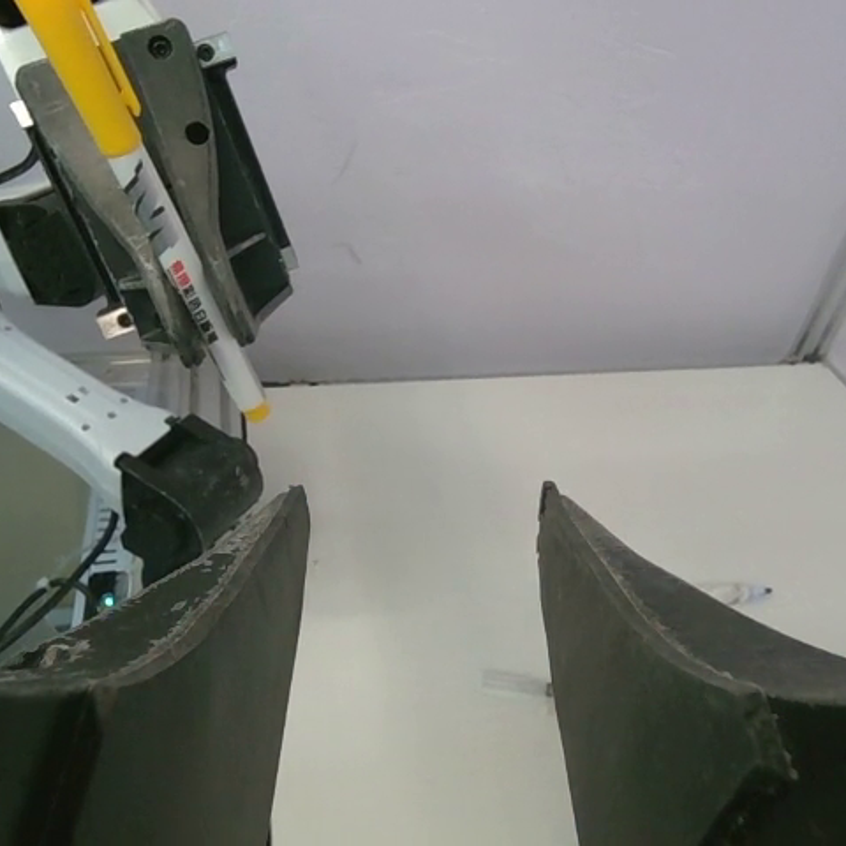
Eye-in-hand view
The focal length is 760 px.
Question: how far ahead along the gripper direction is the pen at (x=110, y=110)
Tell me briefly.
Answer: 9.9cm ahead.

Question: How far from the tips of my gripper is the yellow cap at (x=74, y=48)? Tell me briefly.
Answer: 13.6cm in a straight line.

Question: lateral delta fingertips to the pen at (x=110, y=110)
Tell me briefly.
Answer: For the pen at (x=110, y=110): 7.8cm to the left.

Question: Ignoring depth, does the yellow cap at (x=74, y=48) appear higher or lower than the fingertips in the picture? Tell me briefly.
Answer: The yellow cap at (x=74, y=48) is higher in the picture.

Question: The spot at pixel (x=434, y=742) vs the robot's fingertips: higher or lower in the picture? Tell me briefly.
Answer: In the picture, the spot at pixel (x=434, y=742) appears lower than the robot's fingertips.

